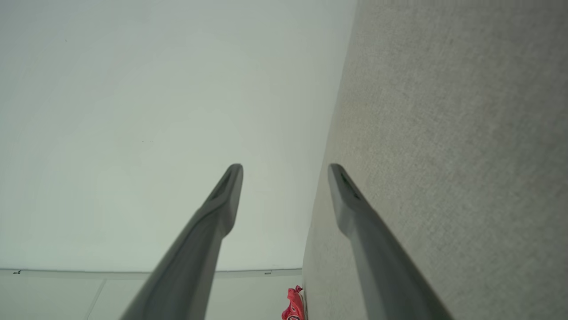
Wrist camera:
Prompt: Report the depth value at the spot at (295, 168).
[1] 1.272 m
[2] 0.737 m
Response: 2

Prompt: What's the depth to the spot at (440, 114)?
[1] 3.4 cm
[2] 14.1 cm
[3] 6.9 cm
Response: 2

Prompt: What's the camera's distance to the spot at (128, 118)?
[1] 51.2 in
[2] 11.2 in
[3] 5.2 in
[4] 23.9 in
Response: 4

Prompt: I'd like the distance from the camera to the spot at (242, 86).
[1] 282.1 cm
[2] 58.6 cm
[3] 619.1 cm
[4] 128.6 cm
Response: 2

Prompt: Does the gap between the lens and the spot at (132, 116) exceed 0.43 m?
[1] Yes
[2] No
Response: 1

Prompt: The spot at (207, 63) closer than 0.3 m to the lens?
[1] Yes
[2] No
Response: 2

